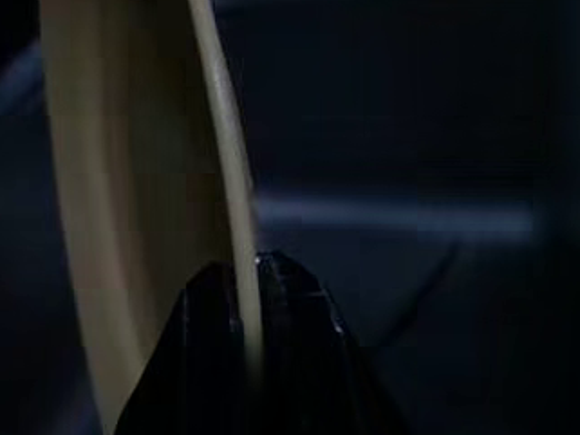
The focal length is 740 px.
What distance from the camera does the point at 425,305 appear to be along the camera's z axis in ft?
1.634

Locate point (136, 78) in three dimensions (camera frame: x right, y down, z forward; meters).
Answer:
(-0.040, -0.036, 0.187)

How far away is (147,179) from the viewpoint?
0.195 meters

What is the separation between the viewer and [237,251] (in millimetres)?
84

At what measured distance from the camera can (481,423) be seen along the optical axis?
16.67 inches

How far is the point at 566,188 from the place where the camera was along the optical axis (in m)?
0.487

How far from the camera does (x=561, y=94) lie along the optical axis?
466 millimetres

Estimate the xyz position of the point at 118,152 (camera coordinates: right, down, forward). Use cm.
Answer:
(-4.9, -1.9, 20.7)

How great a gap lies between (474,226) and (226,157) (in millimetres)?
465

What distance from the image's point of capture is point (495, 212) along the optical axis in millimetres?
523

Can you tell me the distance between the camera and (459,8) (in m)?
0.462

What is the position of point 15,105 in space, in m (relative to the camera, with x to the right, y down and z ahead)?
(-0.157, -0.065, 0.405)

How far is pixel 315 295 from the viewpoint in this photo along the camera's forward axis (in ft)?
0.285

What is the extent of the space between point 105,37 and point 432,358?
0.330m
